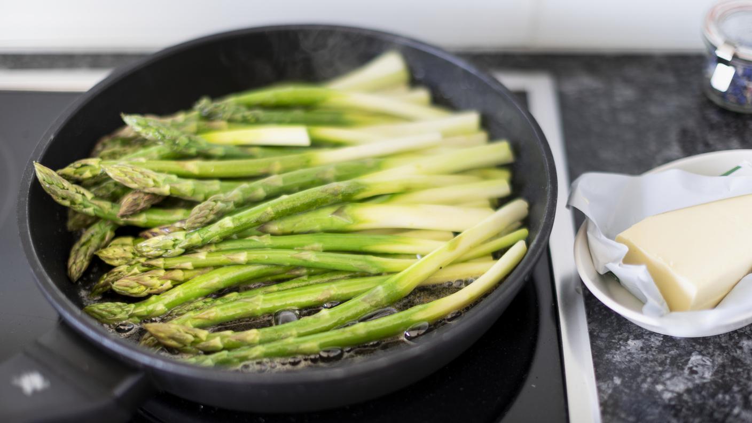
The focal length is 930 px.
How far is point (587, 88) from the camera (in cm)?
61.9
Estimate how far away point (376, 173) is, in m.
0.512
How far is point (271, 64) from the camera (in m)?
0.589
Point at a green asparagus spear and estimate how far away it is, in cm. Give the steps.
Position in the image: (353, 305)
Opposite edges: (167, 344), (525, 214)
Span in pixels = sqrt((525 - 167)^2 + (344 - 214)^2) = 381 px
Real span: about 18.6 cm
Depth = focal length * real span / span in pixels = 930 * 18.6 / 381 = 45.4 cm
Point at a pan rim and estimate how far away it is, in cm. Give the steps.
Position in the image: (299, 374)
Opposite edges: (25, 253), (551, 212)
Span in pixels = sqrt((551 - 25)^2 + (253 - 212)^2) = 528 px
Real span: about 24.1 cm
Depth = focal length * real span / span in pixels = 930 * 24.1 / 528 = 42.4 cm
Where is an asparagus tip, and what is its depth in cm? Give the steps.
Position in the image: (176, 334)
Opposite edges: (143, 327), (205, 338)
Span in pixels = sqrt((205 - 143)^2 + (338 - 327)^2) = 63 px
Real span: about 3.0 cm
Depth = focal length * real span / span in pixels = 930 * 3.0 / 63 = 44.3 cm
